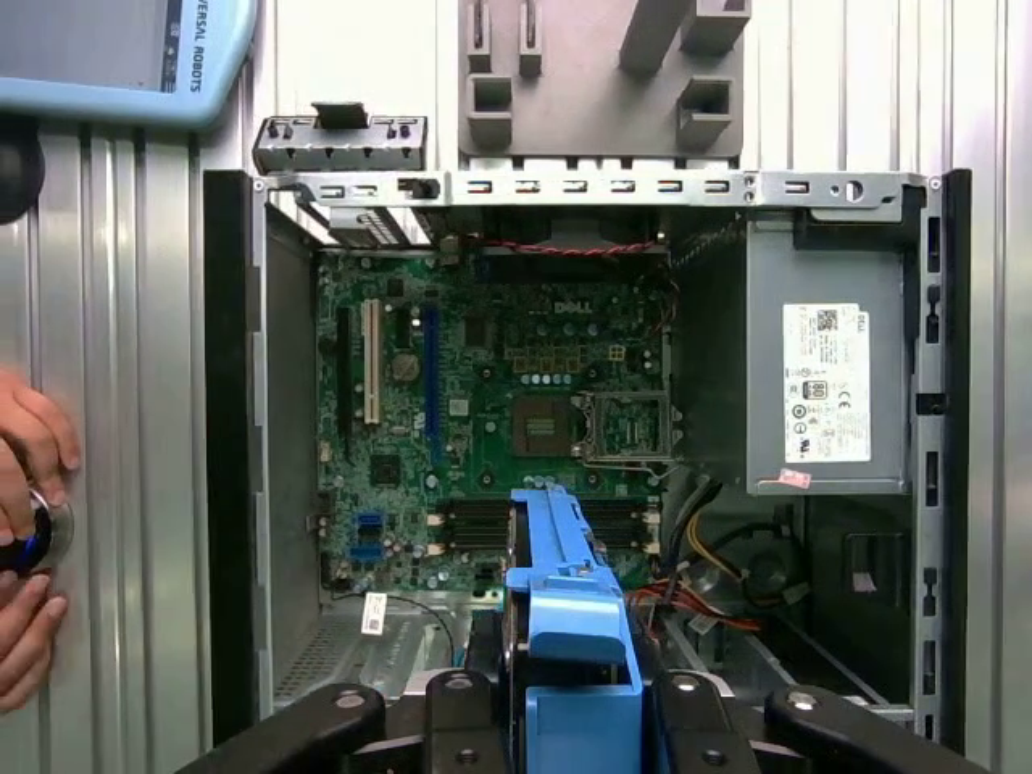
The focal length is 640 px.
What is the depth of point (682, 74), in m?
0.460
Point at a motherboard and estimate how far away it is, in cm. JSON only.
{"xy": [481, 378], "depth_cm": 45.2}
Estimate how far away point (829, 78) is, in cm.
46.7
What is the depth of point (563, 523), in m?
0.184
